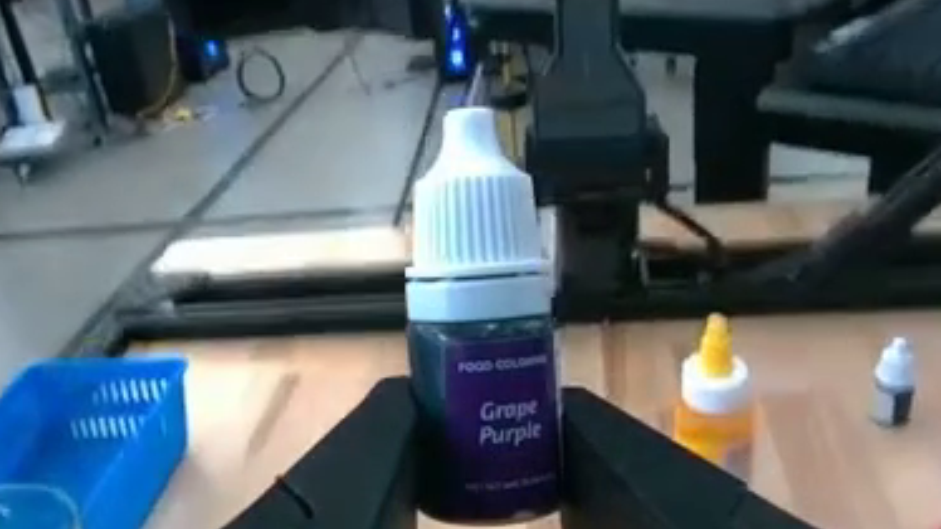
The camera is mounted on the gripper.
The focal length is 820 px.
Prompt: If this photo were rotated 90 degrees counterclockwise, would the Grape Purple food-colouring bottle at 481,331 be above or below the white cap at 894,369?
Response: Below.

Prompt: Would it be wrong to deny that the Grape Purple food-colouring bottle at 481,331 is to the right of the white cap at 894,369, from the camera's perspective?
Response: No.

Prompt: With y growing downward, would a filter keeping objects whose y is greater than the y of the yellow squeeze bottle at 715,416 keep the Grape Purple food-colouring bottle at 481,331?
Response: No.

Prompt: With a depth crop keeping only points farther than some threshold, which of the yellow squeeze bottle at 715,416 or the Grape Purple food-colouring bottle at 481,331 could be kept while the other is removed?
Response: The yellow squeeze bottle.

